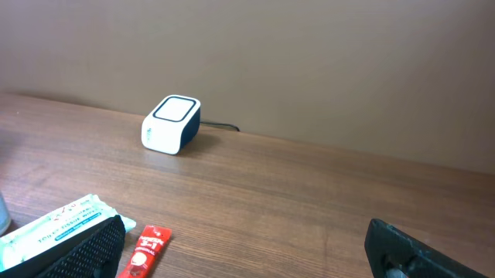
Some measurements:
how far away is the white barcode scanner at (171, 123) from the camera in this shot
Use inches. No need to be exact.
19 in
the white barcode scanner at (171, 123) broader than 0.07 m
yes
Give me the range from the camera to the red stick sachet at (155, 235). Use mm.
307 mm
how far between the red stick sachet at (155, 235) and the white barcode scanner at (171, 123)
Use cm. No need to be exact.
24 cm
